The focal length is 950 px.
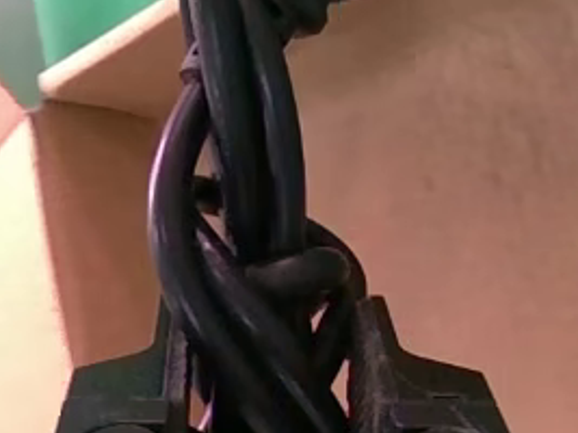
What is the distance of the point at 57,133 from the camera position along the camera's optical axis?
316 mm

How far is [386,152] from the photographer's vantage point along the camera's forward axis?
27.6 cm

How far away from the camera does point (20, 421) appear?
0.368 m

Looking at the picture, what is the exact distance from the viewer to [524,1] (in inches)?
10.00

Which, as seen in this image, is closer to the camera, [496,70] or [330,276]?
[330,276]

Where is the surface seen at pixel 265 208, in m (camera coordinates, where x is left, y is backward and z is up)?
(0.004, -0.158, 0.001)

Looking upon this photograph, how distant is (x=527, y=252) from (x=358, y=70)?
0.243ft

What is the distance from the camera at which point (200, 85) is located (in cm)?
15.7

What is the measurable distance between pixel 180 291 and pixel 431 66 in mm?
143

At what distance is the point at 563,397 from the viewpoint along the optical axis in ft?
0.799

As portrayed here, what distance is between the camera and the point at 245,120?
154 millimetres

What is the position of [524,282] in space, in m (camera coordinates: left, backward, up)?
(-0.061, -0.251, -0.018)

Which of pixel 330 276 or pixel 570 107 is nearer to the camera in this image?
pixel 330 276

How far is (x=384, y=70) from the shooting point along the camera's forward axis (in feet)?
0.913

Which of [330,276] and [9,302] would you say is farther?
[9,302]

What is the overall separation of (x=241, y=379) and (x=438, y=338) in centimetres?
12.6

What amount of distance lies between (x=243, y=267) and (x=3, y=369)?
0.829ft

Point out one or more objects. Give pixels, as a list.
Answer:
- power cord (252, 336)
